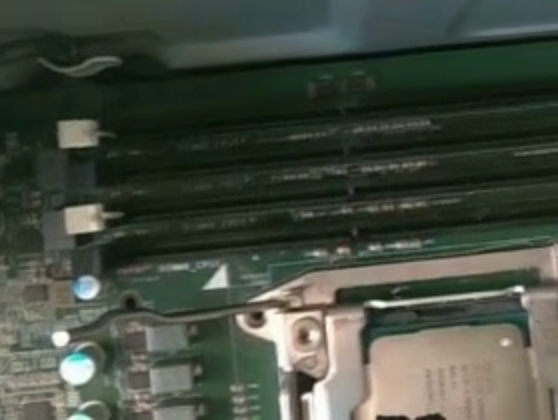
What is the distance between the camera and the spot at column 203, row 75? Roughly 20.6 centimeters.
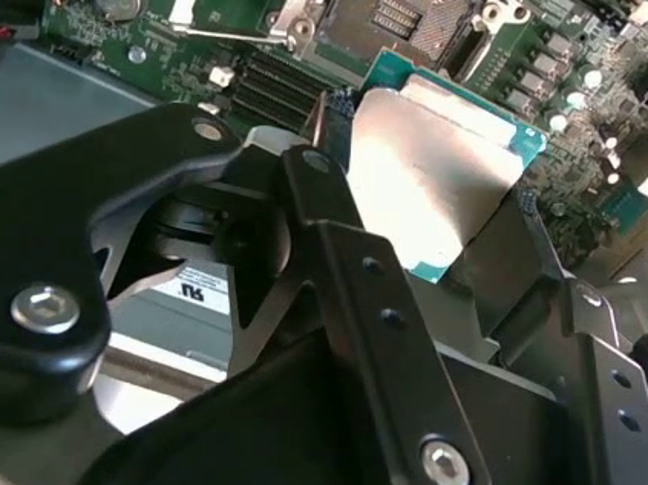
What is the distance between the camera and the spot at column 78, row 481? Roughly 6.1 centimeters.
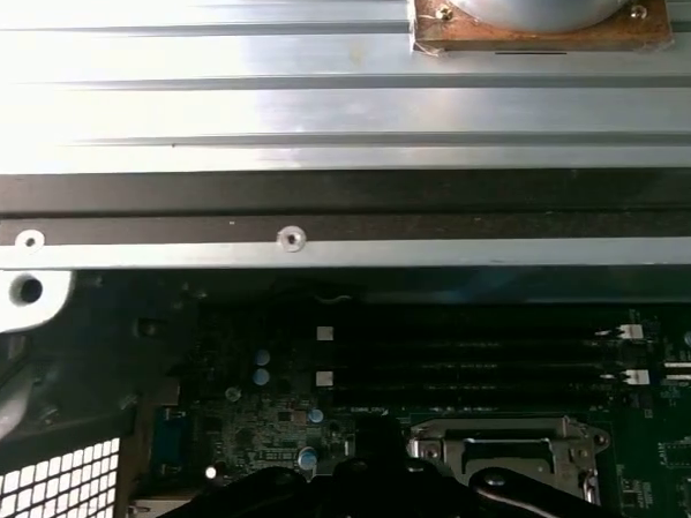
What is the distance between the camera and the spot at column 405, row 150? Roughly 27.2 centimeters.
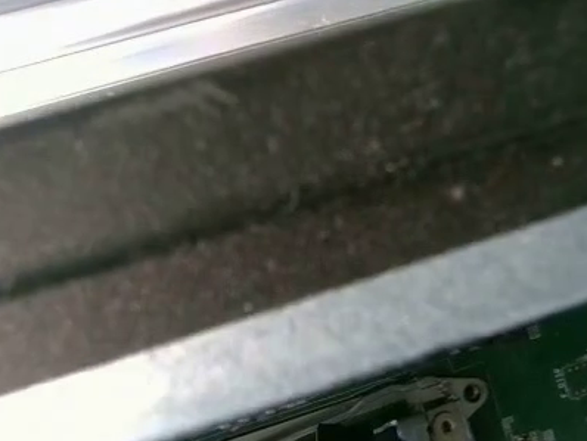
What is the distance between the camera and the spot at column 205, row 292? Roughly 3.2 centimeters.
